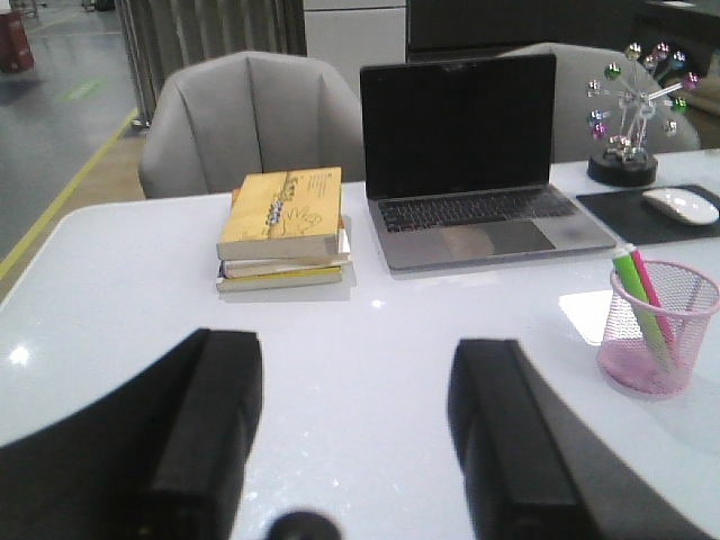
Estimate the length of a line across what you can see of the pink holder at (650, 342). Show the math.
Physical size ≈ 12.2 cm
Opposite edges: (648, 393), (669, 262)
Apparent size = √((669 - 648)² + (393 - 262)²) = 133 px
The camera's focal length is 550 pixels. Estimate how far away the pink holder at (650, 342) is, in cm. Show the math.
Depth = focal length × physical size / apparent size = 550 × 12.2 / 133 = 50.5 cm
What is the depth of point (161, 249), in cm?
77.7
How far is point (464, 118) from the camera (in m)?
0.846
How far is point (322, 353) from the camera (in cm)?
57.3
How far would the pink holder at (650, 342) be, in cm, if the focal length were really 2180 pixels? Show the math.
Depth = focal length × physical size / apparent size = 2180 × 12.2 / 133 = 200.0 cm
